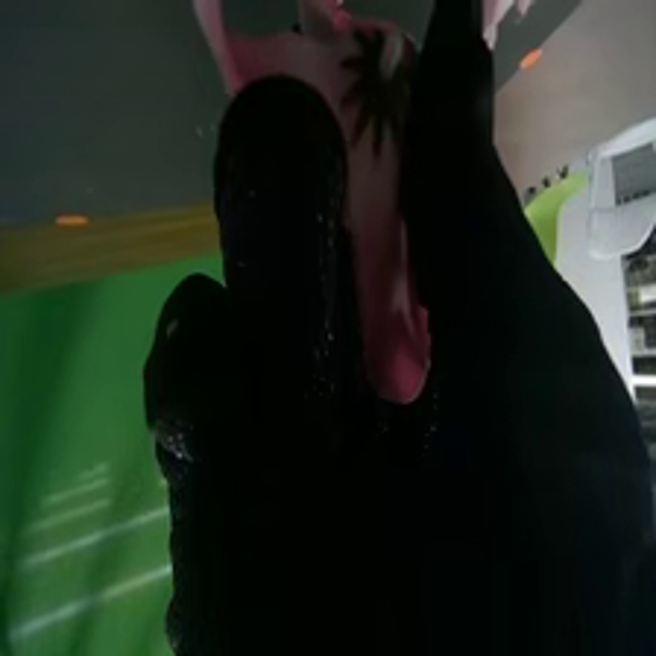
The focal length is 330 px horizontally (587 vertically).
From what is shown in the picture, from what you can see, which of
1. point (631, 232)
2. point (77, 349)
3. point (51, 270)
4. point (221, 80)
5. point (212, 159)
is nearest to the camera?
point (221, 80)

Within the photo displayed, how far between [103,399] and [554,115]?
1.709 feet

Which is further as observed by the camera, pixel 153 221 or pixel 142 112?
pixel 153 221

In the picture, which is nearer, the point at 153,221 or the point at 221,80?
the point at 221,80

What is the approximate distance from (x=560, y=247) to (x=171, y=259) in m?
2.80

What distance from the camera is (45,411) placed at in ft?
1.25

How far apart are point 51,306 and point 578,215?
2.93m

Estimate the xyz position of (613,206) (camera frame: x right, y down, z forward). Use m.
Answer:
(1.739, -0.415, 2.022)

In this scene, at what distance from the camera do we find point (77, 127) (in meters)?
0.17

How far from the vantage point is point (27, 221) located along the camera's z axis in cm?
23.1

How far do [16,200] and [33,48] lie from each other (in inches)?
4.49

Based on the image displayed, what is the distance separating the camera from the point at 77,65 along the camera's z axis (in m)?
0.14

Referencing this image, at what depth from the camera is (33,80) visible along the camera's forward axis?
0.472ft

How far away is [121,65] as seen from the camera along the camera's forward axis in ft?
0.48

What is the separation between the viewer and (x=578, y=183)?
7.431 ft

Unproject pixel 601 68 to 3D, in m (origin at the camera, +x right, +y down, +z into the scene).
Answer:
(0.200, -0.107, 0.243)

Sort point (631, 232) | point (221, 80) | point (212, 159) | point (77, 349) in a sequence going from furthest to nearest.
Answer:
point (631, 232) → point (77, 349) → point (212, 159) → point (221, 80)

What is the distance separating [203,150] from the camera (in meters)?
0.21

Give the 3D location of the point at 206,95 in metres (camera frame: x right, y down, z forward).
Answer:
(-0.066, -0.069, 0.174)

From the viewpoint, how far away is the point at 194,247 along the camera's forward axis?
1.157 ft

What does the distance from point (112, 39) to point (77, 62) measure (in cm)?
2.0

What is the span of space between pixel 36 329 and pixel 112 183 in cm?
24.0

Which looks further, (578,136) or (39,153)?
(578,136)
